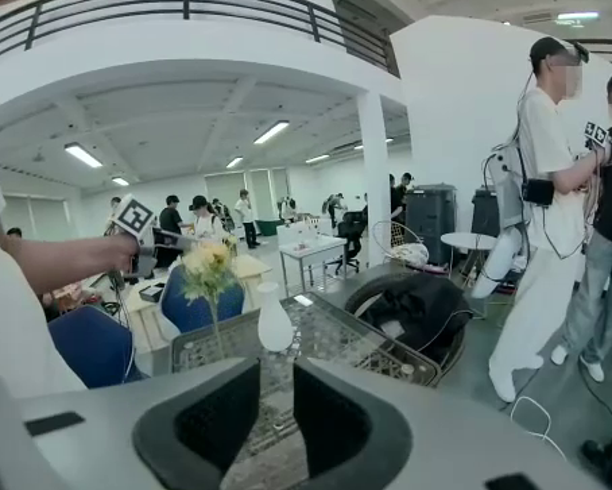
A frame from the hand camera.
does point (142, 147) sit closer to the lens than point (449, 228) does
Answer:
no
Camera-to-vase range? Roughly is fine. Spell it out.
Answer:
fifty-three centimetres
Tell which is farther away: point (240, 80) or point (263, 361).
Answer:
point (240, 80)
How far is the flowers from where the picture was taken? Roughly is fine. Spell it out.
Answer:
thirty-eight centimetres
